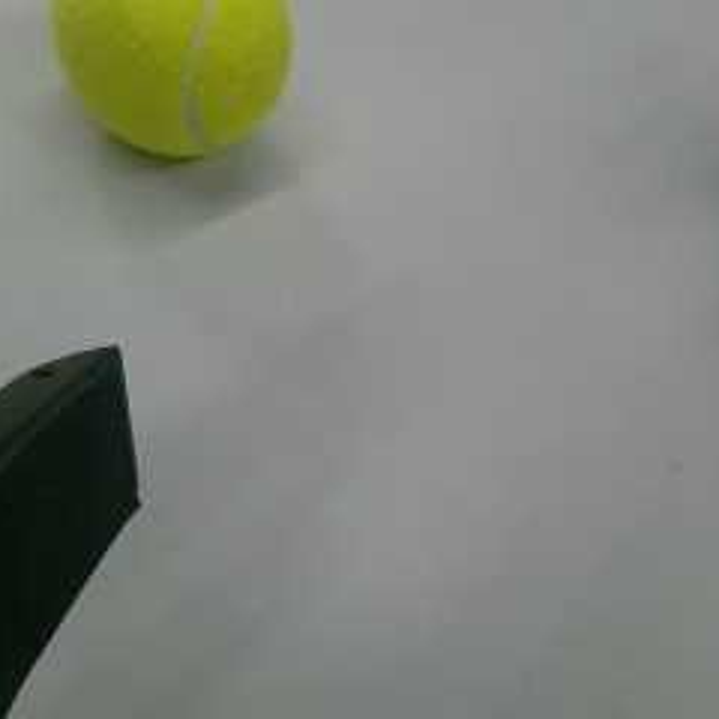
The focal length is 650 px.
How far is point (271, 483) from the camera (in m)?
0.172
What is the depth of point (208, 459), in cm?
17.0
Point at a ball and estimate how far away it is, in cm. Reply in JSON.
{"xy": [172, 70], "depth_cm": 16.7}
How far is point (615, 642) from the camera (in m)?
0.181
